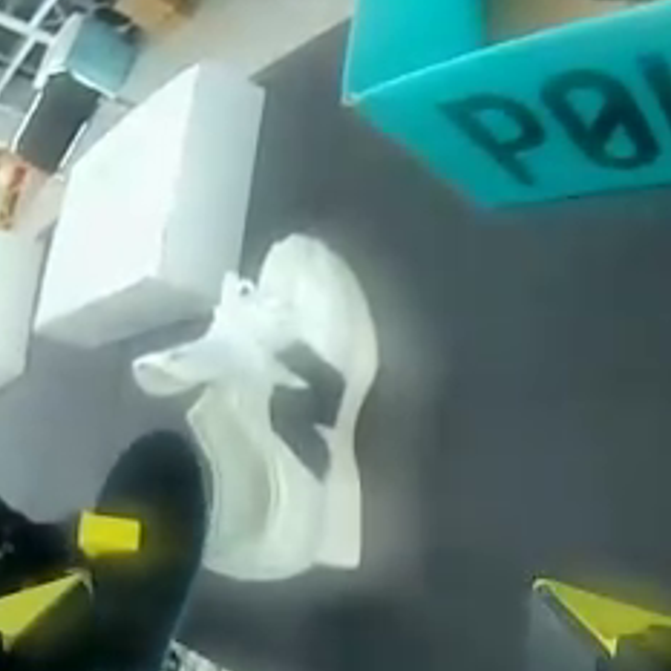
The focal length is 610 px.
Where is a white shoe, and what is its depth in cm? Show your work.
Position in the image: (295, 332)
Edge pixels: (229, 281), (335, 564)
Size in pixels = sqrt((335 - 229)^2 + (564 - 281)^2) = 302 px
Real size: about 24.1 cm
Depth = focal length * real size / size in pixels = 610 * 24.1 / 302 = 48.7 cm
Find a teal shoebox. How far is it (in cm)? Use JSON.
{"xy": [531, 116], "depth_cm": 30.8}
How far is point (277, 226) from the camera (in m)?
0.625
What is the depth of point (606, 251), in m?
0.365
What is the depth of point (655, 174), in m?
0.331
